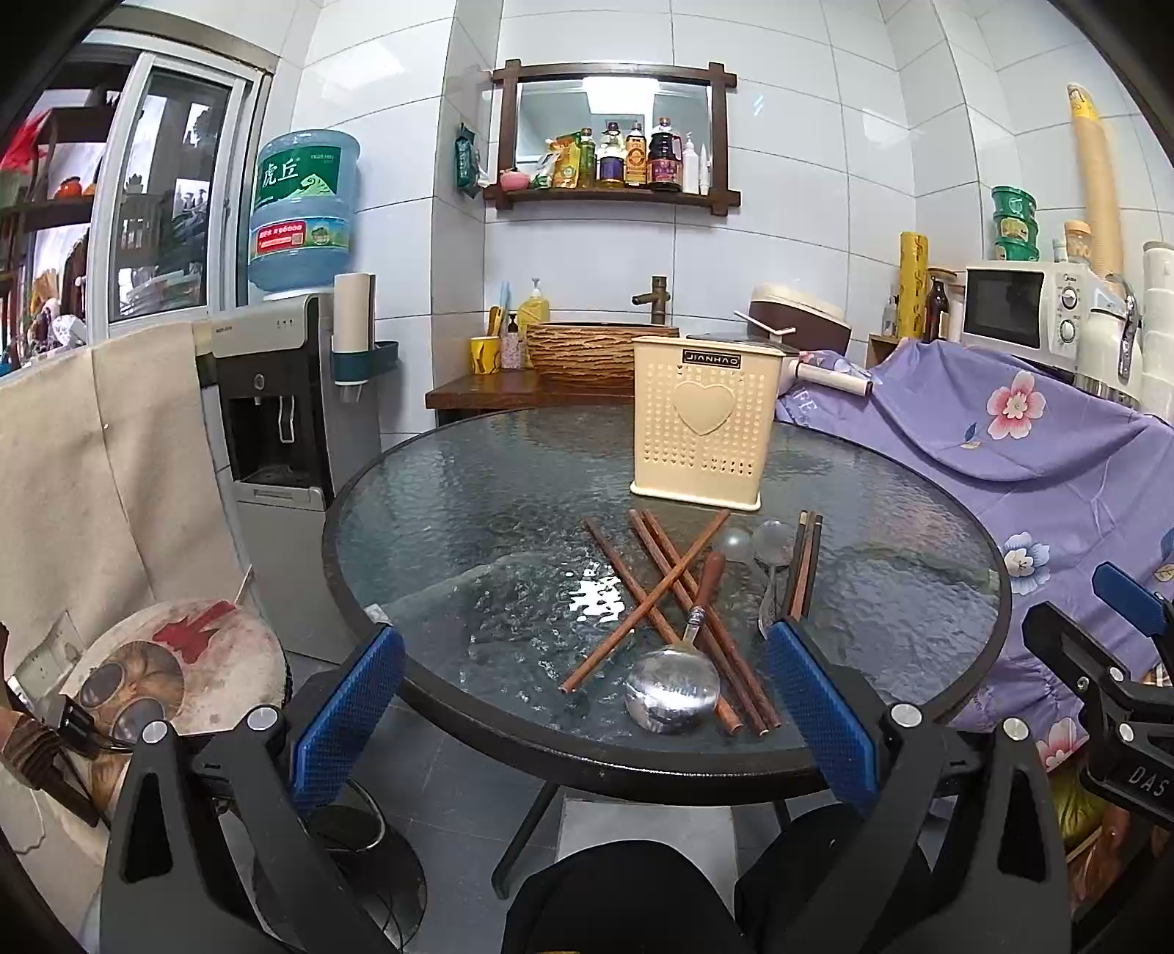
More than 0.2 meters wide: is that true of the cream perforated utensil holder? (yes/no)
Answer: no
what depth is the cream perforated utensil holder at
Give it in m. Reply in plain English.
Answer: I'd say 0.394 meters.
